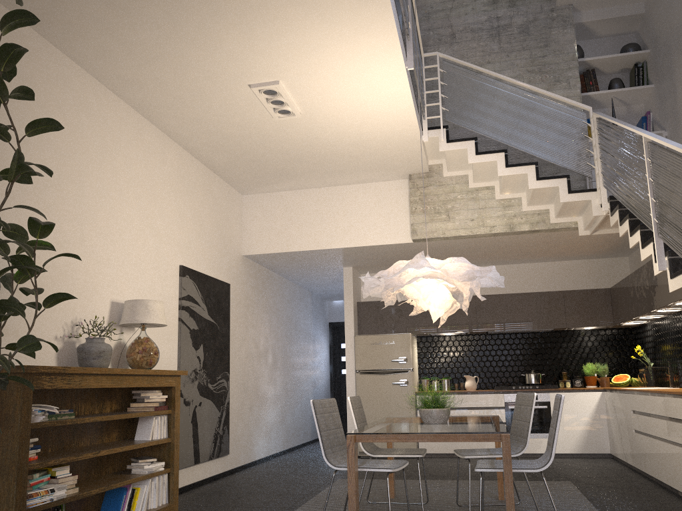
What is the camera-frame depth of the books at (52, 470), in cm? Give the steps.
Opposite edges: (37, 473), (69, 469)
Actual span parallel to the image plane ≈ 20.9 cm
Span in the image = √((69 - 37)² + (473 - 469)²) = 32 px
Focal length ≈ 590 px
Distance = focal length × actual span / span in the image = 590 × 20.9 / 32 = 385.3 cm
